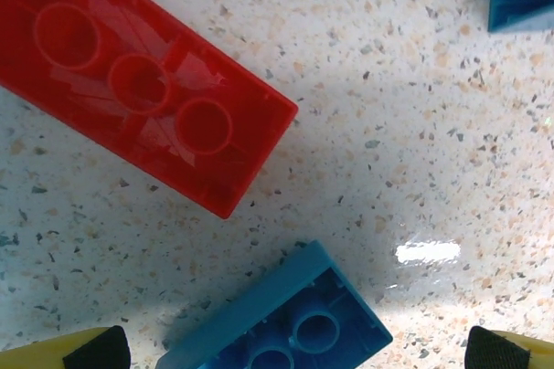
Q: Is it accurate to tell a viewer of this photo that the overturned blue brick located at column 275, row 359 sits on the right side of the overturned red brick located at column 138, row 85?
A: yes
Q: For someone facing the camera, would it be right to tell them the overturned red brick located at column 138, row 85 is on their left compared to the overturned blue brick located at column 275, row 359?
A: no
